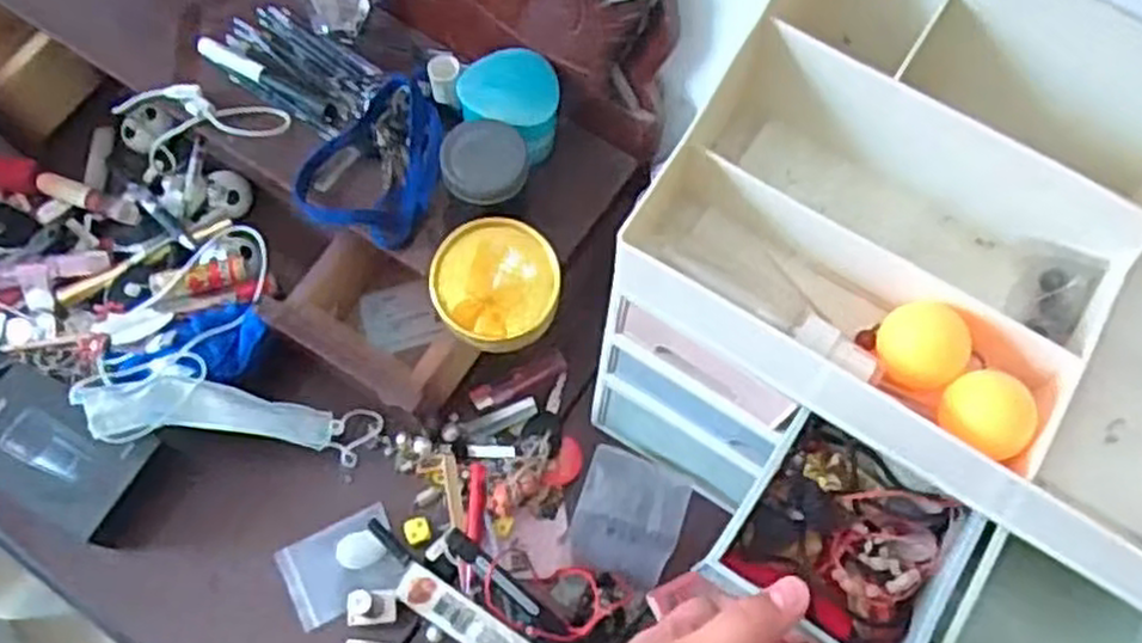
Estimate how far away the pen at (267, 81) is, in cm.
65.6
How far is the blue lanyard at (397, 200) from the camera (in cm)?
61.9
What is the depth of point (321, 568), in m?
0.618
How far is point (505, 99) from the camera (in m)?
0.594
